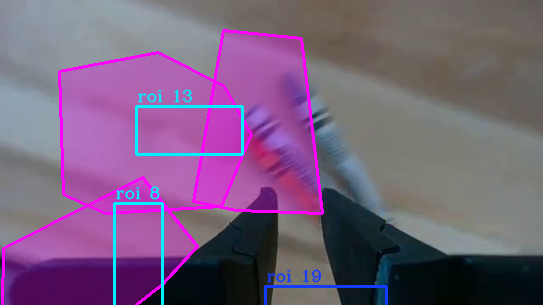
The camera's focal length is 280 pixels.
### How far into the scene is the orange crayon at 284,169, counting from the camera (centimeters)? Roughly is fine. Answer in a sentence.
The orange crayon at 284,169 lies at roughly 12 centimeters from the camera.

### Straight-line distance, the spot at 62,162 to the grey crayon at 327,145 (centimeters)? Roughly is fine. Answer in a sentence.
The direct distance between the spot at 62,162 and the grey crayon at 327,145 works out to 14 centimeters.

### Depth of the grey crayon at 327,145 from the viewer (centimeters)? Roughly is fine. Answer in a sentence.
The depth of the grey crayon at 327,145 is 12 centimeters.

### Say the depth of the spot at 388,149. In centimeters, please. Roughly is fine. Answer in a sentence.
Looking through the camera, the spot at 388,149 is about 12 centimeters away.

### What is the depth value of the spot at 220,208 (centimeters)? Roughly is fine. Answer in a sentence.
Seen from the camera, the spot at 220,208 lies at a depth of 14 centimeters.

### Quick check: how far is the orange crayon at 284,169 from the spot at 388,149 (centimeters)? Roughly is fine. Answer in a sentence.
distance from the orange crayon at 284,169 to the spot at 388,149 is roughly 5 centimeters

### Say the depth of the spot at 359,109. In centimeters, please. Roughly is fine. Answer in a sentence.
Looking through the camera, the spot at 359,109 is about 11 centimeters away.

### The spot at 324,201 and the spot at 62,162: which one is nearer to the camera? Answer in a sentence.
Of the spot at 324,201 and the spot at 62,162, the one in front from the camera's view is the spot at 324,201.

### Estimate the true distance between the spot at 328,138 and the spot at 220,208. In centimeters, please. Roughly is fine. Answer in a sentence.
The distance of the spot at 328,138 from the spot at 220,208 is about 7 centimeters.

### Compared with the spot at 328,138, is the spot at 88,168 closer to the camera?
no

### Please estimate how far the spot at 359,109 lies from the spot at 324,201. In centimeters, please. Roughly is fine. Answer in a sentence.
The estimated distance from the spot at 324,201 to the spot at 359,109 is 4 centimeters.

